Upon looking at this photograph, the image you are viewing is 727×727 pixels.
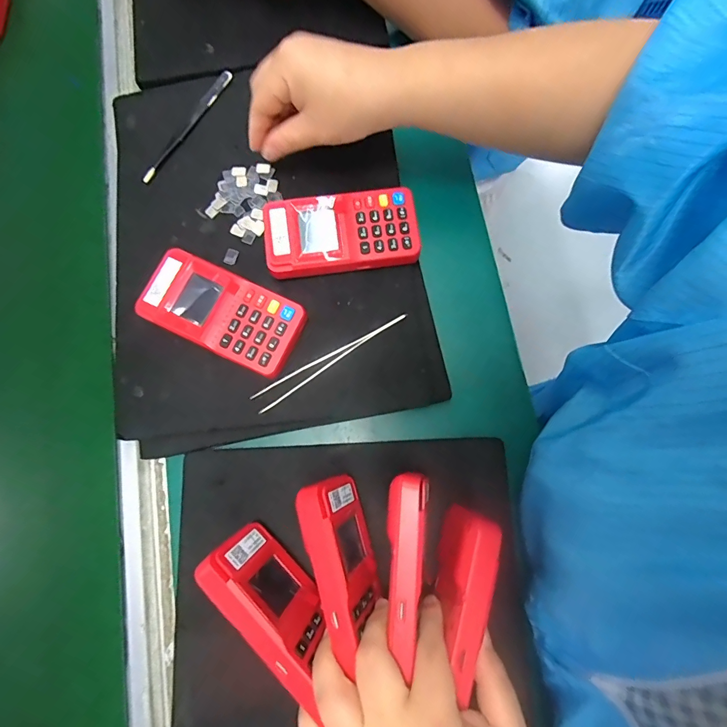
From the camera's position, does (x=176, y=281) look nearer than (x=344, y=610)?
No

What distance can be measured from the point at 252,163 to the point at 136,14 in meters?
0.223

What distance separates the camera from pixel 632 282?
10.14 inches

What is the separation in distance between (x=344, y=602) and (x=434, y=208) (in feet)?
1.029

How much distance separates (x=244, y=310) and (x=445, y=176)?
21.2cm

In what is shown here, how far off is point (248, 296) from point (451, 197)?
200mm

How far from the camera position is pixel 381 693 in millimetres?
211

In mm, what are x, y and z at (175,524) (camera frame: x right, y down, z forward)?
(-147, 125, 309)

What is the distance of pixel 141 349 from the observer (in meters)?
0.317

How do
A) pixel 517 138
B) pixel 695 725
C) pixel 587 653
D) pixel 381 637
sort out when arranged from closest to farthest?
pixel 695 725, pixel 587 653, pixel 381 637, pixel 517 138

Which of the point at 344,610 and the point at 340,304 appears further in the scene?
the point at 340,304

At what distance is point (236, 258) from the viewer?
333mm

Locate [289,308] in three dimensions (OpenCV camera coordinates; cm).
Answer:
(-5.7, -4.2, 30.6)

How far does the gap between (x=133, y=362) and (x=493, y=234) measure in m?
1.050

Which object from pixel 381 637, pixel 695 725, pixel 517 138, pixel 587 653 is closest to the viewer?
pixel 695 725

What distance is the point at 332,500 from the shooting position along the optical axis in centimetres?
25.8

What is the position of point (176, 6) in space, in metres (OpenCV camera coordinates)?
(-0.191, -0.364, 0.405)

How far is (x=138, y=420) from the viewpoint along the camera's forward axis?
0.312m

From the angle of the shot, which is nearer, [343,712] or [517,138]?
[343,712]

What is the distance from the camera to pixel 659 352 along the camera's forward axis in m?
0.187

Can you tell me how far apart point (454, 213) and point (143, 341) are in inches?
11.19

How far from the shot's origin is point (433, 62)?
0.260 metres

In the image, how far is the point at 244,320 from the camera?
30.4 cm
